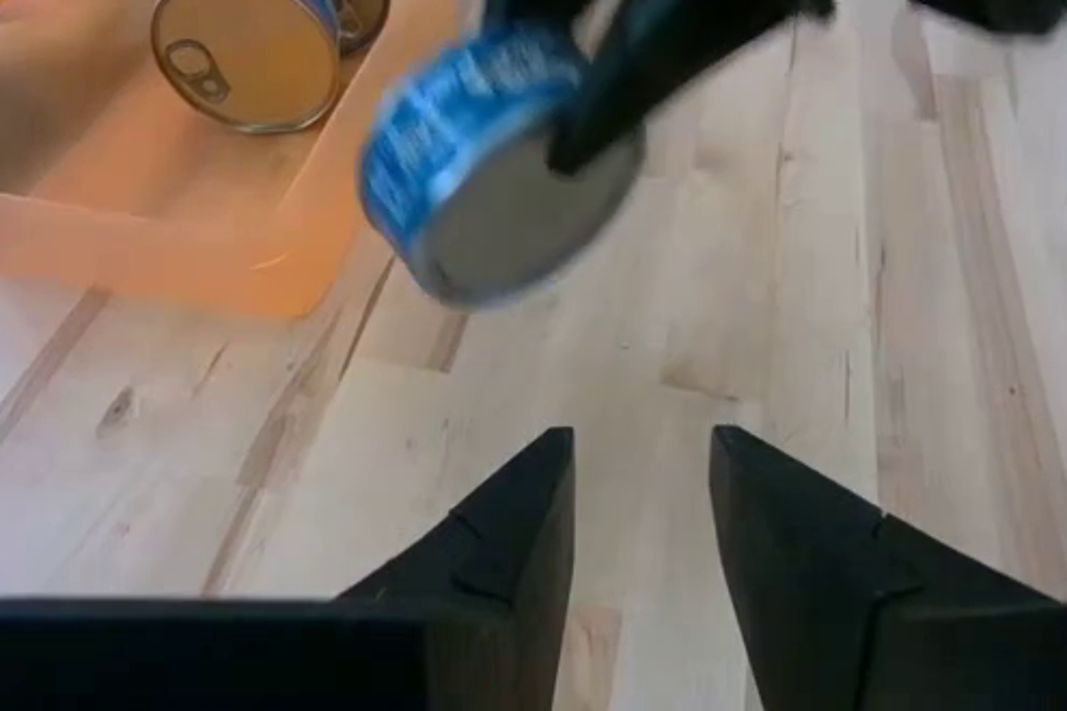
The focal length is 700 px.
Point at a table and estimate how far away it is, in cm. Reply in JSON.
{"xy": [923, 324], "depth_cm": 31.4}
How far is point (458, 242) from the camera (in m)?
0.186
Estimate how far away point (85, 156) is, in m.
0.363
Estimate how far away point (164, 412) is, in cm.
28.1
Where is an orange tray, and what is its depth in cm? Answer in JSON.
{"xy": [145, 238], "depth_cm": 26.1}
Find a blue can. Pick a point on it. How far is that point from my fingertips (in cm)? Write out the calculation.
Where the fingertips would meet: at (648, 452), depth: about 11.0 cm
Blue can: at (496, 158), depth: about 17.4 cm
Ahead = object depth - fingertip depth = 17.4 - 11.0 = 6.4 cm
Right of the fingertips: about -3.2 cm
Down from the fingertips: about -6.2 cm
Straight-line distance = sqrt(ahead^2 + right^2 + down^2) = sqrt(6.4^2 + (-3.2)^2 + (-6.2)^2) = 9.5 cm
